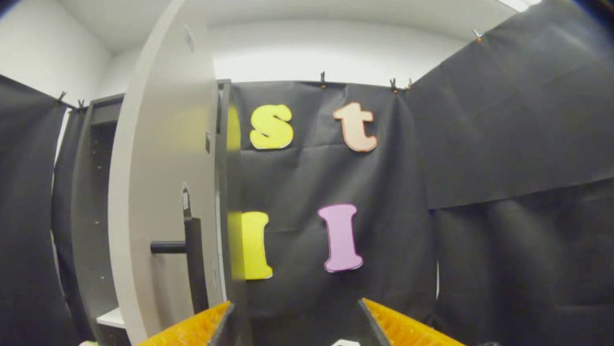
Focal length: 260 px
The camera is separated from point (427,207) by 1018mm.
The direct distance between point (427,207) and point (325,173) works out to 486mm.
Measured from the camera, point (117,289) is 106mm away.
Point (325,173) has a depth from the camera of 1061mm.
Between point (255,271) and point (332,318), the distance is 393mm.
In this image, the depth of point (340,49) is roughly 1453mm.
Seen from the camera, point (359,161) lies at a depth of 1089mm.
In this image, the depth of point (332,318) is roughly 860mm.
